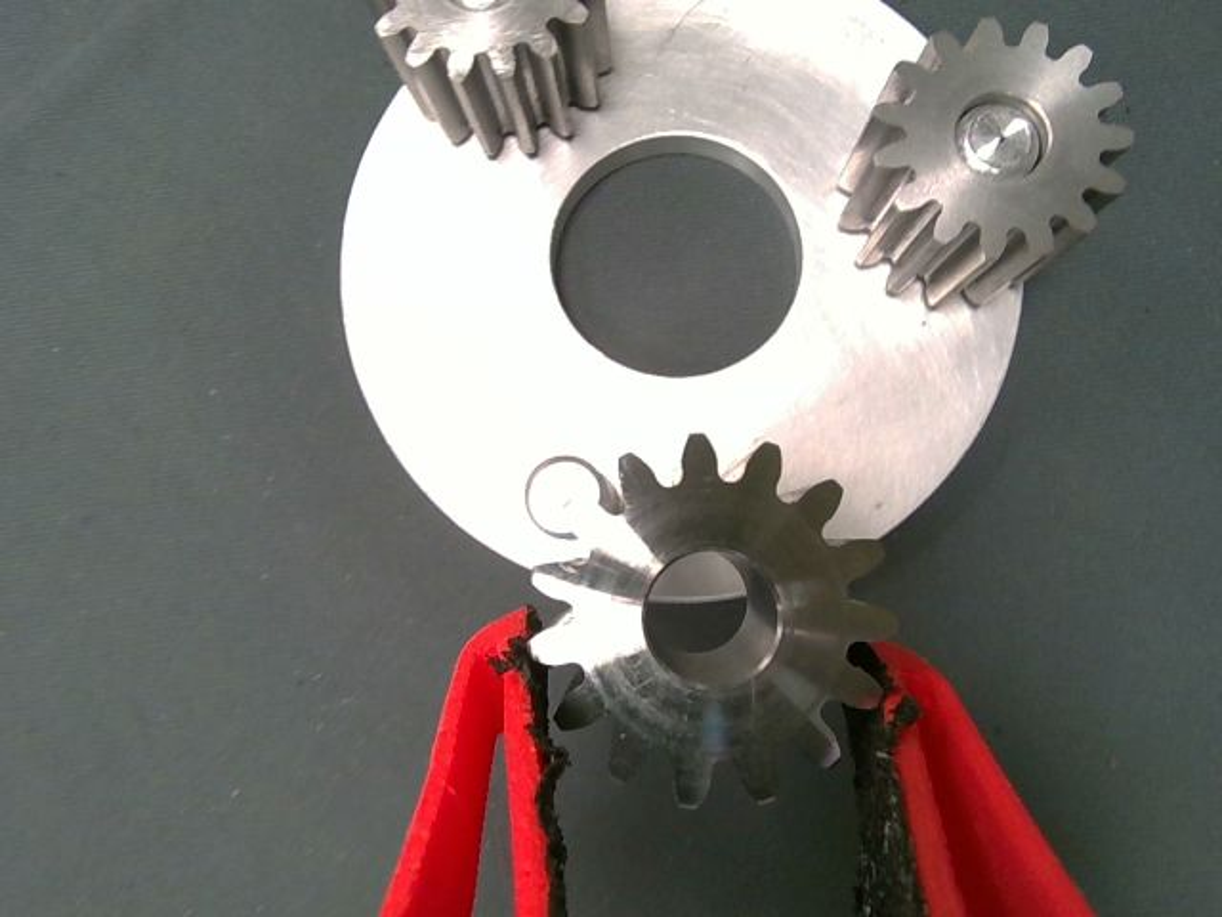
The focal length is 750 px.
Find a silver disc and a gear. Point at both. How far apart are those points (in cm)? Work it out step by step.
Silver disc: at (871, 386), depth ~ 14.8 cm
Gear: at (978, 172), depth ~ 12.4 cm
Difference across the image ~ 3.5 cm
Depth difference = 14.8 - 12.4 = 2.4 cm
Total distance = sqrt(difference across the image**2 + depth difference**2) = sqrt(3.5**2 + 2.4**2) = 4.2 cm
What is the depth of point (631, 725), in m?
0.078
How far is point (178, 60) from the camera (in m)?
0.162
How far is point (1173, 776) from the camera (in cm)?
14.6
